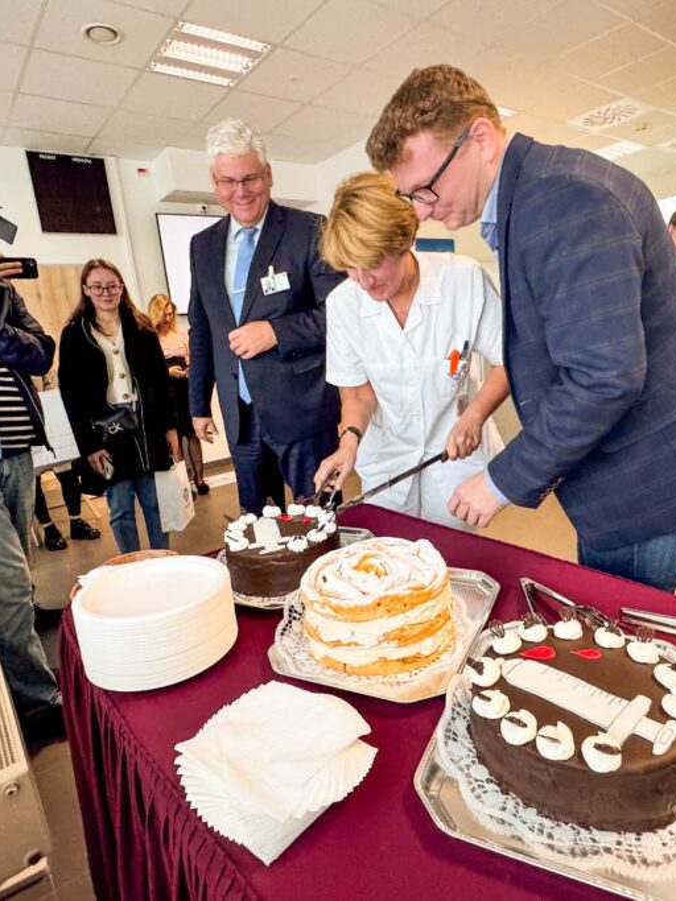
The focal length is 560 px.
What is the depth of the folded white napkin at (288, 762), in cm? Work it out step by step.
Edge pixels: (207, 827), (347, 701)
Real span ≈ 20.8 cm
Span in the image = √((347 - 207)² + (827 - 701)²) = 188 px
Distance = focal length × real span / span in the image = 560 × 20.8 / 188 = 62.0 cm
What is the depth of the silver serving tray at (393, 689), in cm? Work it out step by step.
Edge pixels: (267, 651), (491, 614)
Real span ≈ 33.1 cm
Span in the image = √((491 - 267)² + (651 - 614)²) = 227 px
Distance = focal length × real span / span in the image = 560 × 33.1 / 227 = 81.7 cm
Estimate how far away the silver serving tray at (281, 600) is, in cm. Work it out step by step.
Edge pixels: (221, 561), (372, 533)
Real span ≈ 28.4 cm
Span in the image = √((372 - 221)² + (561 - 533)²) = 154 px
Distance = focal length × real span / span in the image = 560 × 28.4 / 154 = 103.3 cm
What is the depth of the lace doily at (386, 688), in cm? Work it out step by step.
Edge pixels: (267, 658), (471, 646)
Real span ≈ 29.2 cm
Span in the image = √((471 - 267)² + (658 - 646)²) = 204 px
Distance = focal length × real span / span in the image = 560 × 29.2 / 204 = 80.2 cm
